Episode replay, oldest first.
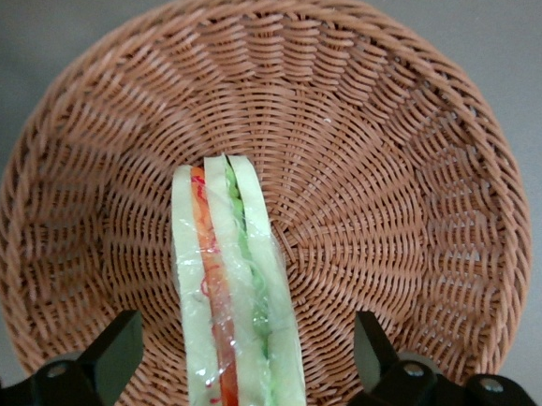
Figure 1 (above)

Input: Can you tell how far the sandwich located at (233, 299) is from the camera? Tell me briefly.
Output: Maybe 16.3 cm.
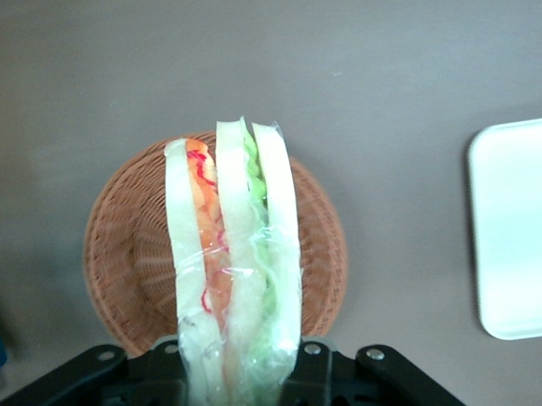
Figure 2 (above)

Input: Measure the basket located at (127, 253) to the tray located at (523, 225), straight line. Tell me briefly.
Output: Looks like 48.1 cm.
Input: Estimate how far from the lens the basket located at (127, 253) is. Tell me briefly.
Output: Approximately 44.5 cm.
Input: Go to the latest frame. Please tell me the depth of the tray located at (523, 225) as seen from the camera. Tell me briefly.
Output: Looks like 42.8 cm.
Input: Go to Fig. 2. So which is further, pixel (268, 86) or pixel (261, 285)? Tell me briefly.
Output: The more distant is pixel (268, 86).
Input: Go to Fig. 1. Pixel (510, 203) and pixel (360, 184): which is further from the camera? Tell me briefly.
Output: Pixel (360, 184) is deeper.
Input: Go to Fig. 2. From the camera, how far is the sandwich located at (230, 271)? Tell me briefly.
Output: That's 12.0 cm.
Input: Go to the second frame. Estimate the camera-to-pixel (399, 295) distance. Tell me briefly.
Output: Roughly 45.2 cm.
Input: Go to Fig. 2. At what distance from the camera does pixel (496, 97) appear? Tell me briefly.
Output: Looks like 41.1 cm.
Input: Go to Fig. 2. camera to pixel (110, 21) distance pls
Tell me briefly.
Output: About 41.9 cm.
